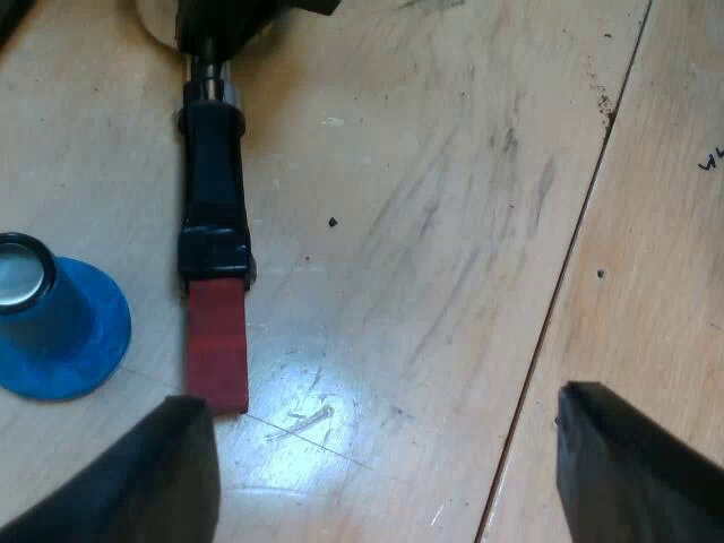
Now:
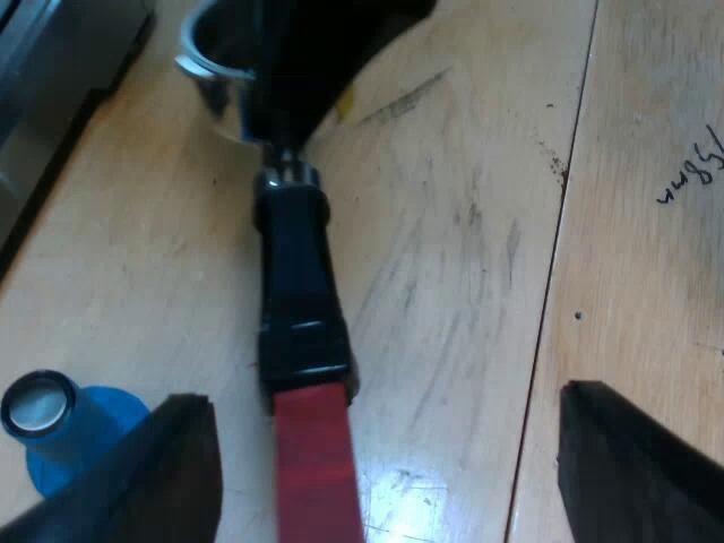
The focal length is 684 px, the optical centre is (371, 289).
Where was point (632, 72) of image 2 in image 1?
[697, 19]
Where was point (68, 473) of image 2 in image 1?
[22, 354]
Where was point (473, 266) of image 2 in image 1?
[501, 199]
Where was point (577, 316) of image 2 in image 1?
[599, 274]
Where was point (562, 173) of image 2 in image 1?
[609, 114]
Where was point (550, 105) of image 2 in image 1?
[608, 35]
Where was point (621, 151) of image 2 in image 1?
[672, 103]
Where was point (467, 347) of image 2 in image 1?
[481, 287]
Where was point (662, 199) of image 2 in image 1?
[704, 165]
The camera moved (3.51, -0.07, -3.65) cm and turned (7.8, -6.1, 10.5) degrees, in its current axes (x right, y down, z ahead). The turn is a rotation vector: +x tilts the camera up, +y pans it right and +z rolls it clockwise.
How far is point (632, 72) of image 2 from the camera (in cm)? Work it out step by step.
In image 1: (697, 19)
Lens distortion: small
With the camera's turn undone = (697, 19) rotated by (-7.8, 6.1, -10.5) degrees = (724, 50)
Disparity in x = 724 − 632 = 92 px
Pixels from centre = 724 − 371 = 353 px
Depth = (focal length × move right − pixels from centre × move ahead) ÷ disparity = (684 × 3.51 − 353 × (-3.65)) ÷ 92 = (2400.84 − (-1288.45)) ÷ 92 = 3689.29 ÷ 92 = 40.1 cm
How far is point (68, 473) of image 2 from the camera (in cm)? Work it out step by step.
In image 1: (22, 354)
Lens distortion: small
With the camera's turn undone = (22, 354) rotated by (-7.8, 6.1, -10.5) degrees = (126, 500)
Disparity in x = 126 − 68 = 58 px
Pixels from centre = 126 − 371 = -245 px
Depth = (focal length × move right − pixels from centre × move ahead) ÷ disparity = (684 × 3.51 − (-245) × (-3.65)) ÷ 58 = (2400.84 − 894.25) ÷ 58 = 1506.59 ÷ 58 = 26.0 cm
